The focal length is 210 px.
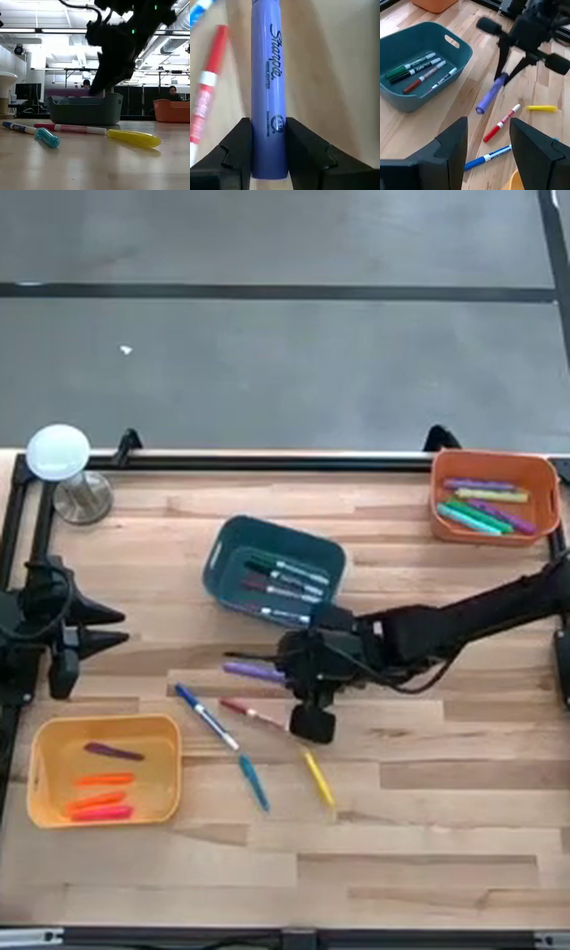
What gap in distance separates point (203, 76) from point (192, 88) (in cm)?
1.5

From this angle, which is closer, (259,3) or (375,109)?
(259,3)

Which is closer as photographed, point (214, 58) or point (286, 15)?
point (214, 58)

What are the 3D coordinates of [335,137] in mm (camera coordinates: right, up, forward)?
(39, -34, 178)

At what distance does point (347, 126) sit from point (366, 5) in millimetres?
121

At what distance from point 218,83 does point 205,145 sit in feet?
0.177

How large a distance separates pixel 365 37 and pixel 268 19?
0.429 feet

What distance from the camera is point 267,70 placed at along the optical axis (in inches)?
3.85

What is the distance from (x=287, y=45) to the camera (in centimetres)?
19.4

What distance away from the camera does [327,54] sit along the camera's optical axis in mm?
196

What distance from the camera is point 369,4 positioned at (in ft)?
0.708

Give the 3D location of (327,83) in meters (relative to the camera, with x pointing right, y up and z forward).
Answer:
(0.036, 0.010, 0.189)

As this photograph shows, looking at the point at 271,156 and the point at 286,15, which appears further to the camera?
the point at 286,15

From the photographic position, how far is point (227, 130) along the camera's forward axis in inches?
6.58

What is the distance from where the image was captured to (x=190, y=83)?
0.173 metres

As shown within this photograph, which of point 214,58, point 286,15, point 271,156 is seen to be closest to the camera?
point 271,156

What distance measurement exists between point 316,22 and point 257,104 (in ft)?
0.450

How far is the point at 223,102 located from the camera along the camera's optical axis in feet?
0.566

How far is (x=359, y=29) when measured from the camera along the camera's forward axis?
20.7cm

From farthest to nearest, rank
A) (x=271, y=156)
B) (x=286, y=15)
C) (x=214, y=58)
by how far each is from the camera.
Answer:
(x=286, y=15)
(x=214, y=58)
(x=271, y=156)

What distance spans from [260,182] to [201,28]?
14.7 cm

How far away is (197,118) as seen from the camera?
16.3 cm

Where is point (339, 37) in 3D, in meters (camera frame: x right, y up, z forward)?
(0.049, 0.053, 0.202)
